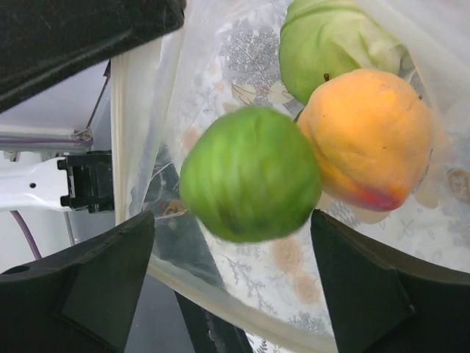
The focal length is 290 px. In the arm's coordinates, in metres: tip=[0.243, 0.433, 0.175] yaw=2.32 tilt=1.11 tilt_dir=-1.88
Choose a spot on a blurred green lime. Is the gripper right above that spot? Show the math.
Blurred green lime: at (250, 173)
Where the gripper would land: (354, 204)
Error right in the picture ≈ 0.021 m (as if seen from straight overhead; perspective puts the point's pixel left of the landing spot)
Error up in the picture ≈ 0.021 m
Picture right, in the arm's axes = (cos(yaw), sin(yaw)) = (cos(2.32), sin(2.32)) = (-0.681, 0.732)
Picture up, in the arm's axes = (-sin(yaw), cos(yaw)) = (-0.732, -0.681)
Move = error right × picture right + error up × picture up = 0.021 × (-0.681, 0.732) + 0.021 × (-0.732, -0.681) = (-0.030, 0.001) m
Target = tip + move = (0.243, 0.433) + (-0.030, 0.001) = (0.213, 0.434) m
Distance to move = √((-0.030)² + 0.001²) = 0.030 m
Lined up (within 0.02 m)? 0.030 ≥ 0.02, so no
